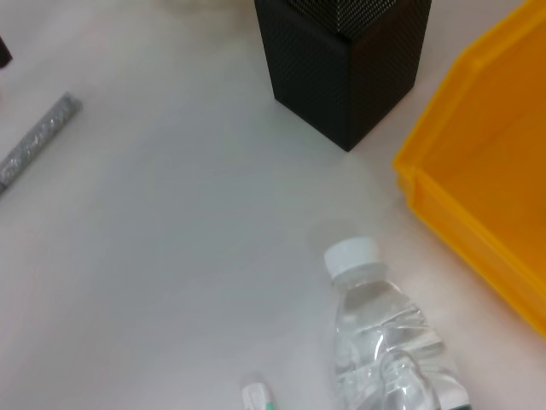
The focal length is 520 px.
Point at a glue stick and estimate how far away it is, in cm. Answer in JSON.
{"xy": [38, 140], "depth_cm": 37.2}
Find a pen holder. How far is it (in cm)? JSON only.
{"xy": [345, 61], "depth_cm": 26.3}
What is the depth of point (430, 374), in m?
0.287
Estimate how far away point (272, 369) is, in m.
0.301
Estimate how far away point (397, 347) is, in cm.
29.7
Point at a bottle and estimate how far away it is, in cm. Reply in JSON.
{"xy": [383, 342], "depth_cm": 29.9}
